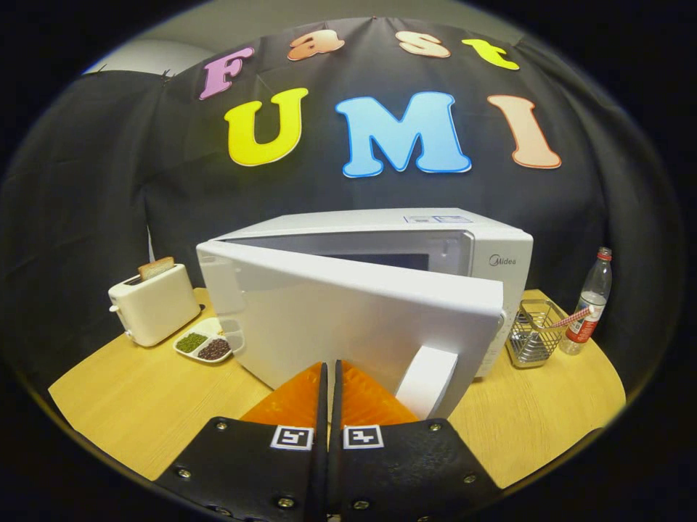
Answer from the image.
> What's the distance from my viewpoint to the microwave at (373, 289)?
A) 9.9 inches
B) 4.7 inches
B
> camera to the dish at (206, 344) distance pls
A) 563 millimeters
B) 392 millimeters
B
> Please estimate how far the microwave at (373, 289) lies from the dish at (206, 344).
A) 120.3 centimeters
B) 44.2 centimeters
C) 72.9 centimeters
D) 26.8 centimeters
B
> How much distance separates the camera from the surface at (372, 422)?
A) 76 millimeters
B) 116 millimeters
A
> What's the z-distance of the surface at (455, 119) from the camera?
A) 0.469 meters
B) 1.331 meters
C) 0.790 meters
A
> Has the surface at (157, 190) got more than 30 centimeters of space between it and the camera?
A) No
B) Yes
B
